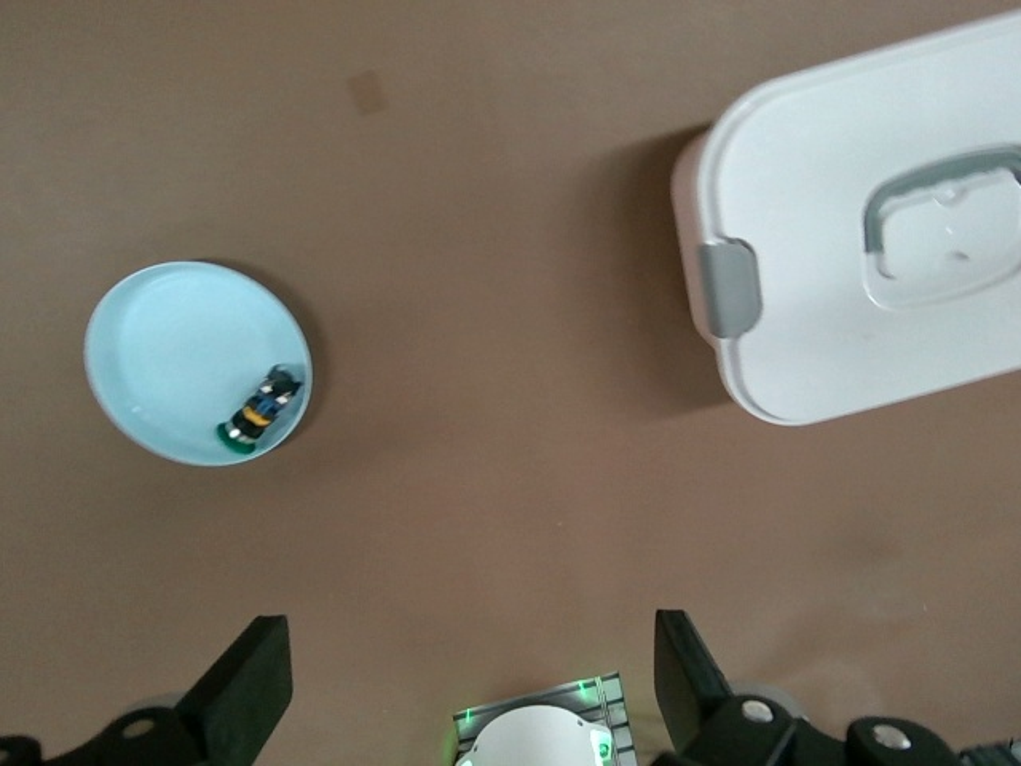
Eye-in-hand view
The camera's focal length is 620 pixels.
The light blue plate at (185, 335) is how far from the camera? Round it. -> Roughly 54 cm from the viewpoint.
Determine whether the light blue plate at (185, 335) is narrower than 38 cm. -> Yes.
